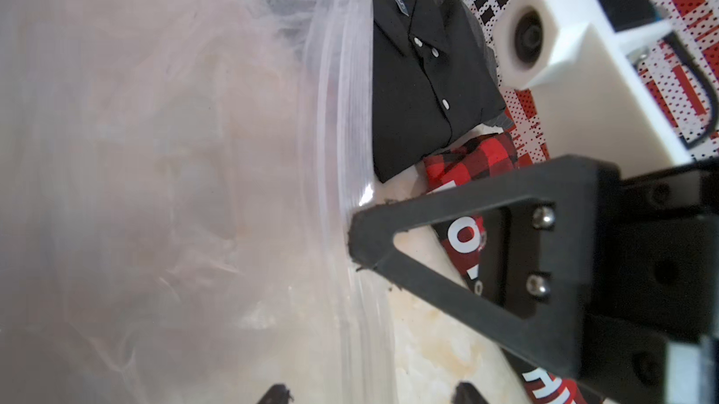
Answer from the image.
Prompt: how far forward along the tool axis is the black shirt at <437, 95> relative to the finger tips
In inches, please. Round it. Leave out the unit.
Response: 12

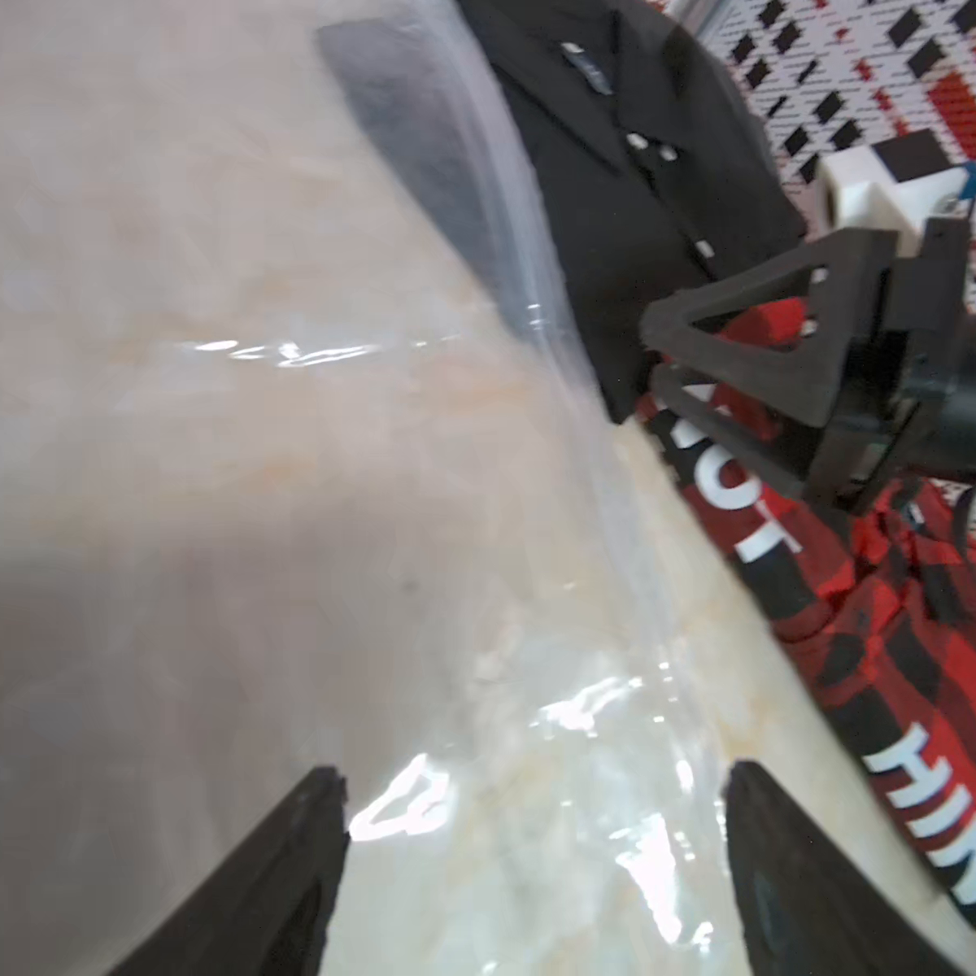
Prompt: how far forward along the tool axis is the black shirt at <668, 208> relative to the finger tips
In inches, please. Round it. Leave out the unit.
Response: 12

